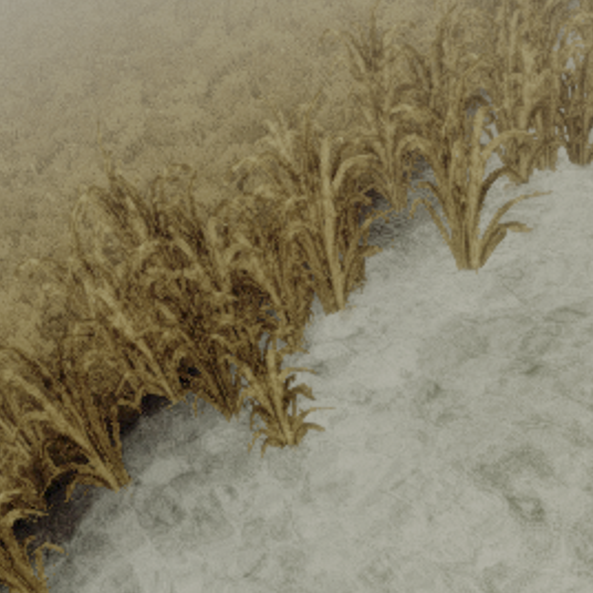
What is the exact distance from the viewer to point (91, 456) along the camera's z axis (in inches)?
202

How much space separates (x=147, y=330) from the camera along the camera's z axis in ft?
17.0

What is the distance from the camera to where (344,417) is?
5.64 meters

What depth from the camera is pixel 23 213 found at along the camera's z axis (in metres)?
10.00

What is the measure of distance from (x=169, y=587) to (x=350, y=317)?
2898mm

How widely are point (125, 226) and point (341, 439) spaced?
2649mm

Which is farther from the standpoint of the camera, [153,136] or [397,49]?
[153,136]

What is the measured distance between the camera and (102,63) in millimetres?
14199

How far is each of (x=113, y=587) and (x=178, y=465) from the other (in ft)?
3.63

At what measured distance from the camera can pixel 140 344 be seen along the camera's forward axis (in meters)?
5.63

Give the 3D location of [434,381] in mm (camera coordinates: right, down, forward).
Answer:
(1049, 690, 5749)

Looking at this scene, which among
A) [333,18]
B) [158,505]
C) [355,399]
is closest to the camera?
[158,505]

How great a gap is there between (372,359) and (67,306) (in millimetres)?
3423

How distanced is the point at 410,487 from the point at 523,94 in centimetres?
374

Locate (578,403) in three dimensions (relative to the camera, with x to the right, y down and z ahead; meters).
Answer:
(1.94, 0.78, 5.28)

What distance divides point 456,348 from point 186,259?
2314mm

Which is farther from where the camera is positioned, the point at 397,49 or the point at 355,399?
the point at 397,49

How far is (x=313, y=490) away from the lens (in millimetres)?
5167

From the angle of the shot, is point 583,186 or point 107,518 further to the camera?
point 583,186

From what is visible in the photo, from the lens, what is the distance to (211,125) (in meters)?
10.3

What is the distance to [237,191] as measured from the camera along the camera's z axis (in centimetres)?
840

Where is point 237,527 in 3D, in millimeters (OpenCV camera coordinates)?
(-443, 1693, 5042)

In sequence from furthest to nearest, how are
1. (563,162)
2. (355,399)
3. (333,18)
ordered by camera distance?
(333,18) → (563,162) → (355,399)
